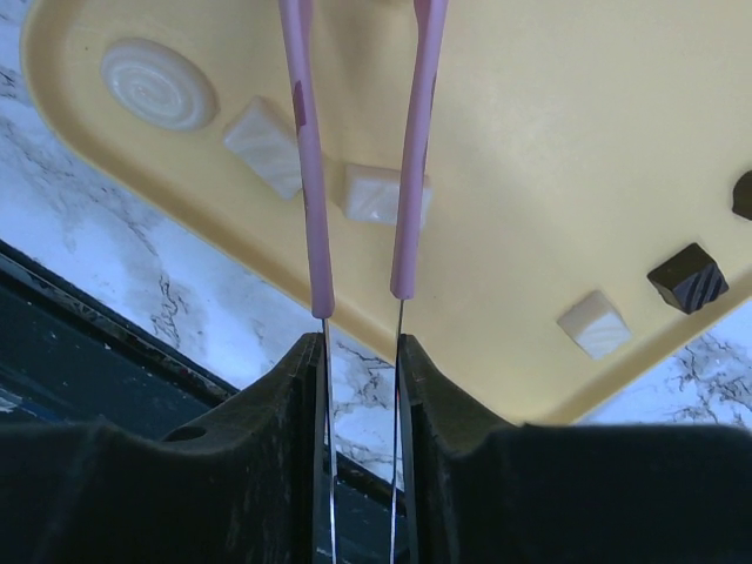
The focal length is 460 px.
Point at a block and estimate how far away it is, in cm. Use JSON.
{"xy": [687, 281], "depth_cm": 21.9}
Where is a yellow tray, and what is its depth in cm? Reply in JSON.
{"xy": [591, 134], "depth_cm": 19.3}
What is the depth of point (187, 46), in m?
0.16
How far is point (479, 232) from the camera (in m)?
0.21
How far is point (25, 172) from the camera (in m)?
0.18
